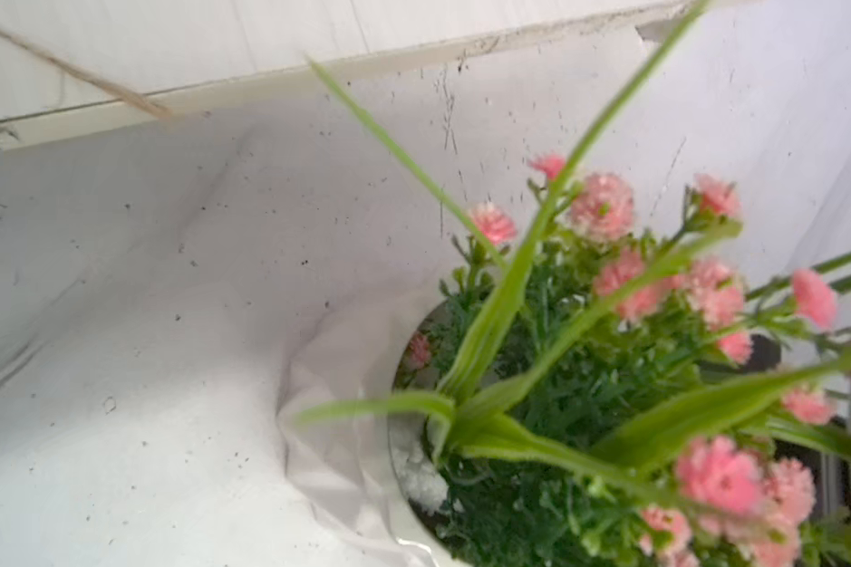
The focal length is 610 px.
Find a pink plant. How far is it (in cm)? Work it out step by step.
Location: (601, 215)
Opposite edges: (590, 238), (619, 178)
Size in the image = √((619 - 590)² + (238 - 178)²) = 67 px
True size ≈ 1.2 cm
Distance = focal length · true size / size in the image = 610 · 1.2 / 67 = 10.9 cm
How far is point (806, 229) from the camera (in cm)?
36.7
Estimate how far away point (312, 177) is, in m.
0.239
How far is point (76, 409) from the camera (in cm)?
19.3
